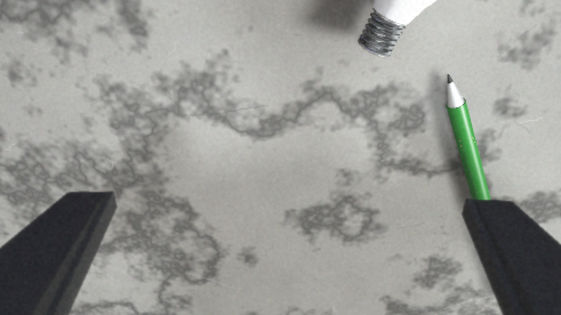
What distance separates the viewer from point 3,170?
0.207 meters

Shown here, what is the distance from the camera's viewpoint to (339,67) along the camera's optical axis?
177 millimetres

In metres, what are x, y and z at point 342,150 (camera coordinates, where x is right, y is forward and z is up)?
(0.024, 0.197, 0.003)

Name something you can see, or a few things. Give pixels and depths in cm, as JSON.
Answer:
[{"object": "pen", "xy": [466, 142], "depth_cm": 18.5}]

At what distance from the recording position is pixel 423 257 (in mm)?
230

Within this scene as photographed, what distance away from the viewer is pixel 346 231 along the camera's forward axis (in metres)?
0.222

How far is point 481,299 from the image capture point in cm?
24.5

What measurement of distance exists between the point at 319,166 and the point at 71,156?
10.0 cm

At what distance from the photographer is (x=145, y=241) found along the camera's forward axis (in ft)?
0.748

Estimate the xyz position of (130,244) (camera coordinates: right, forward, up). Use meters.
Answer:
(-0.068, 0.229, -0.040)

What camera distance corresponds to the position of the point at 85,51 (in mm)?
177

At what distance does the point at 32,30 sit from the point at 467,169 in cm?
16.6

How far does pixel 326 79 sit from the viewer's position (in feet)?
0.591
